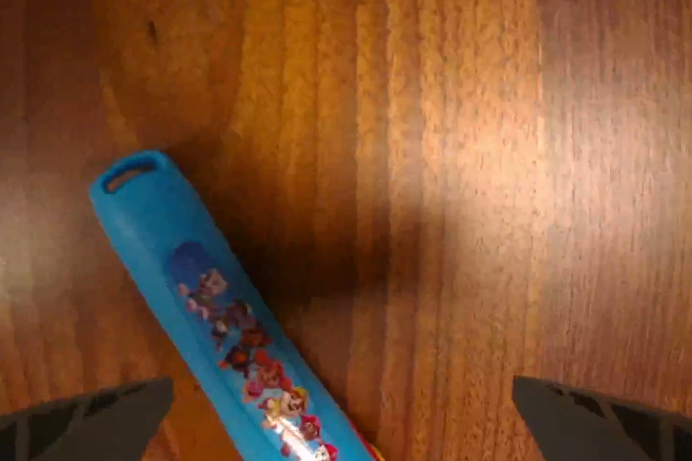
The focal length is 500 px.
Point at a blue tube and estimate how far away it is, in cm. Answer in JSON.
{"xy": [258, 379], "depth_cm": 13.0}
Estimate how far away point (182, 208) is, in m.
0.128
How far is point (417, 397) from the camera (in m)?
0.167
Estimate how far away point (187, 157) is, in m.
0.144
